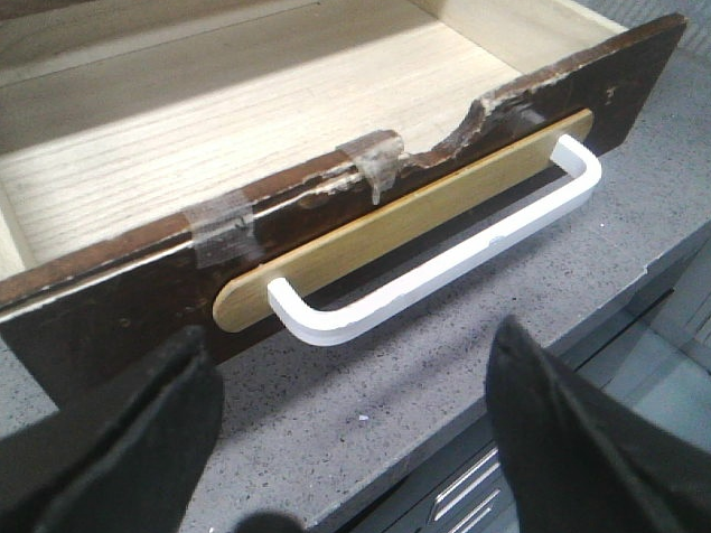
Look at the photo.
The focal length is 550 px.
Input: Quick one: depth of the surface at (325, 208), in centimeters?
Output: It's roughly 18.9cm from the lens.
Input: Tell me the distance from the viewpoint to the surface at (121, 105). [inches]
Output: Depth: 12.6in.
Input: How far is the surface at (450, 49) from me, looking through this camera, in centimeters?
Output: I'd say 36.5cm.
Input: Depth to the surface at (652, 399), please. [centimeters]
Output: I'd say 120.1cm.
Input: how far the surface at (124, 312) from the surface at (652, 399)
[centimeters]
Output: Straight line: 128.2cm.
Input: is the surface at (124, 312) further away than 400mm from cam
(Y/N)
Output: N
